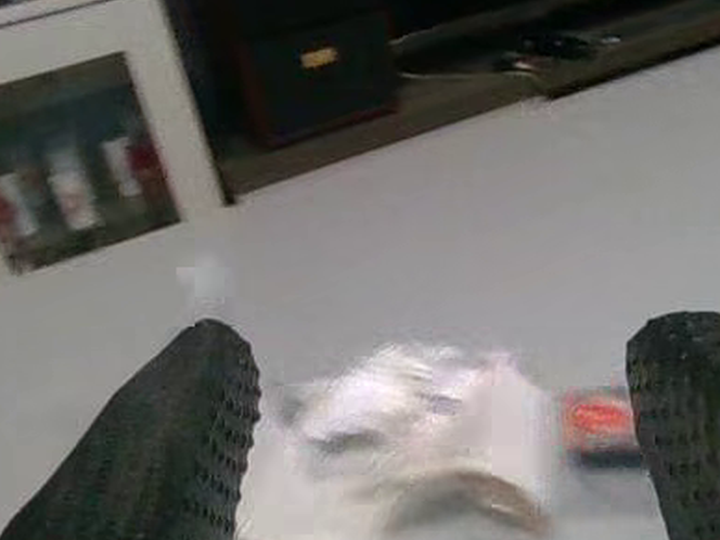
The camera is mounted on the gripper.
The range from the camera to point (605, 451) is 28.5 centimeters.
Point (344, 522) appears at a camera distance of 28.4 centimeters.
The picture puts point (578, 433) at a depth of 30.2 centimeters.
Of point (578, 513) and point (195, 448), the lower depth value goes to point (195, 448).
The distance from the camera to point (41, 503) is 6.7 centimeters.
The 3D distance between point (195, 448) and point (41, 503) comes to 1.5 centimeters.
